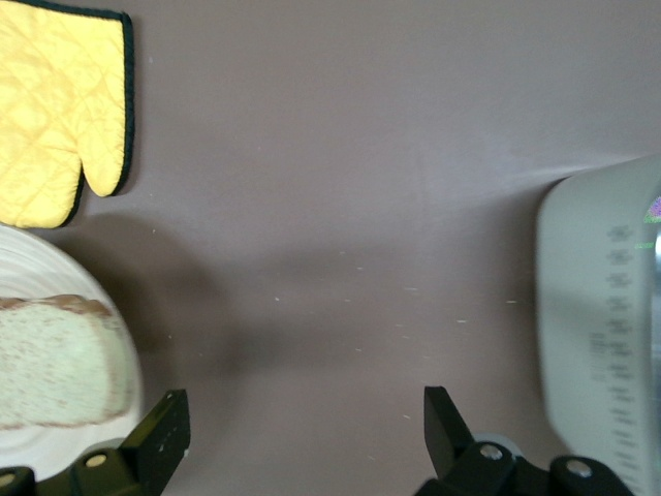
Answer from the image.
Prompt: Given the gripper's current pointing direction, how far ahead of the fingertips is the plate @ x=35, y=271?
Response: 21.3 cm.

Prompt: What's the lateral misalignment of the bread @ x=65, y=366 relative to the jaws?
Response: Left 21.6 cm.

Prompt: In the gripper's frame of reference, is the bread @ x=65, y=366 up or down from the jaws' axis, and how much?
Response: Down 6.0 cm.

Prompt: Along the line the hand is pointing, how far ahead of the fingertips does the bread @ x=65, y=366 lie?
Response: 17.0 cm.

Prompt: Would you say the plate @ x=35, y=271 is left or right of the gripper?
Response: Left.

